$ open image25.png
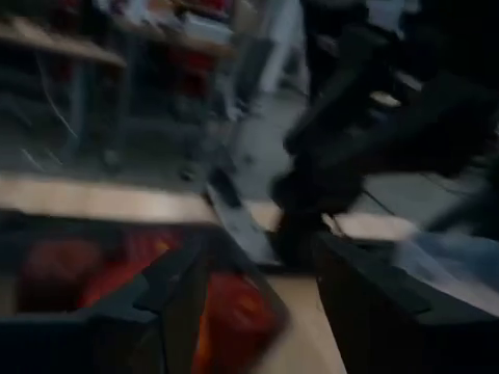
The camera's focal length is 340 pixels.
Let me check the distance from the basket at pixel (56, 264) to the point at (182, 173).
2.018 m
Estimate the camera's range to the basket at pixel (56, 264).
0.208 m
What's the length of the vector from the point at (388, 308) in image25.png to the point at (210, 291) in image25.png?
0.166 m
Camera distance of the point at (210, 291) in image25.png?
0.217 m
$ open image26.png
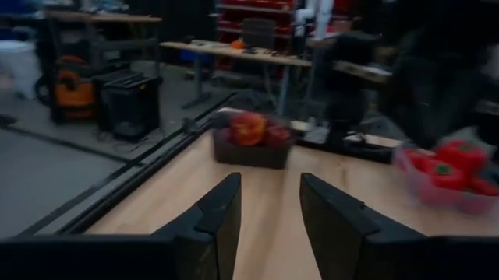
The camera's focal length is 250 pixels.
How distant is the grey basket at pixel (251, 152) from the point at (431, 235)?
0.367 m
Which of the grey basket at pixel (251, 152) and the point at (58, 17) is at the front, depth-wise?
the grey basket at pixel (251, 152)
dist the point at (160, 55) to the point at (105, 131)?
1.895 m
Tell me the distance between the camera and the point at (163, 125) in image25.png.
2.740 m
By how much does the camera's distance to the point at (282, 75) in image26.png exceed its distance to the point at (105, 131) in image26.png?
0.824 m
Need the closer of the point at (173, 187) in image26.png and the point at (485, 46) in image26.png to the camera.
the point at (485, 46) in image26.png
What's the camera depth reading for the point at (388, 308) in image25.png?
0.066 m
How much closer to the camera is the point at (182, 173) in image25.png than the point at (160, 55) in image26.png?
1.665 m
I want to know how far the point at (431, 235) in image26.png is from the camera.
0.436 m
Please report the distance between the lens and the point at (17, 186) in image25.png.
0.394 m
